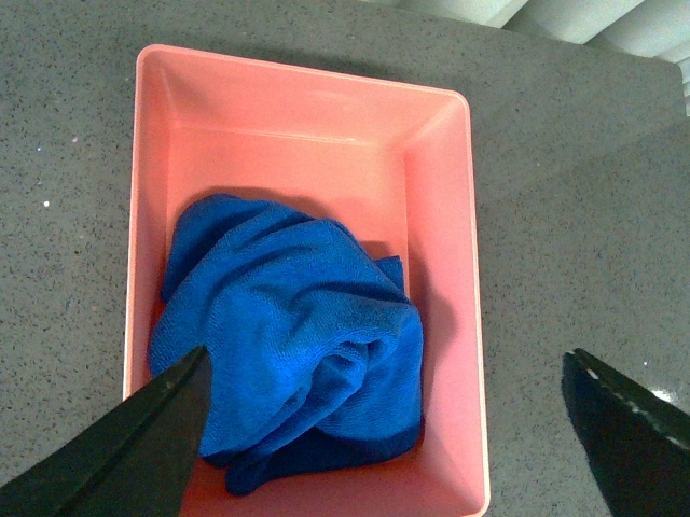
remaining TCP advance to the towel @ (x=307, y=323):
17.4 cm
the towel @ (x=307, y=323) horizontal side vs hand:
Left
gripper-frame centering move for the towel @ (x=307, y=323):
Left: 3.6 cm, down: 12.5 cm
